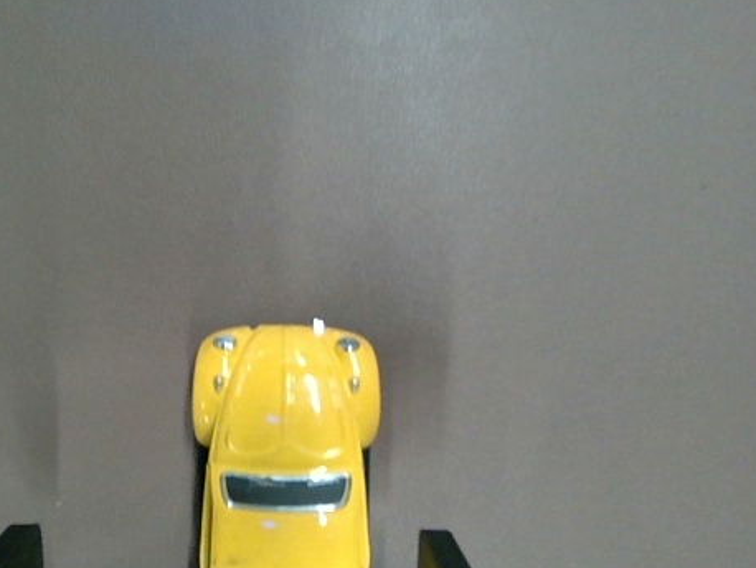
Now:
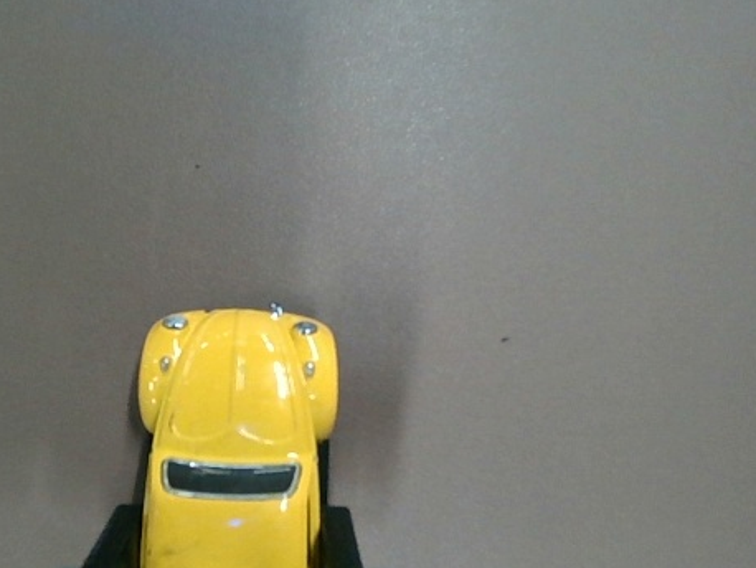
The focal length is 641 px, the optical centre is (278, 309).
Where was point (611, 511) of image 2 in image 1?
out of view
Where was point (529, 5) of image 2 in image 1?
out of view
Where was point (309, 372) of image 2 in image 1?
moved
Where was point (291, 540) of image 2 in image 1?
moved
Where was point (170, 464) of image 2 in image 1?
moved
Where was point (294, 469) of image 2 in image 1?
moved
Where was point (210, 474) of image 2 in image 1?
moved
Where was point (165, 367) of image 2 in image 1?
moved
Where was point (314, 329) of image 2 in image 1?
moved
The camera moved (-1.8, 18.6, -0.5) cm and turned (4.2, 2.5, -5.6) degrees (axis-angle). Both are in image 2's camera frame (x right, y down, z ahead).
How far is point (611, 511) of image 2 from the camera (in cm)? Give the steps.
Same point in image 1: out of view, so can't triangulate
Estimated depth ≈ 17.2 cm
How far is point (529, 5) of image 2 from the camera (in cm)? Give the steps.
Same point in image 1: out of view, so can't triangulate
Estimated depth ≈ 18.1 cm
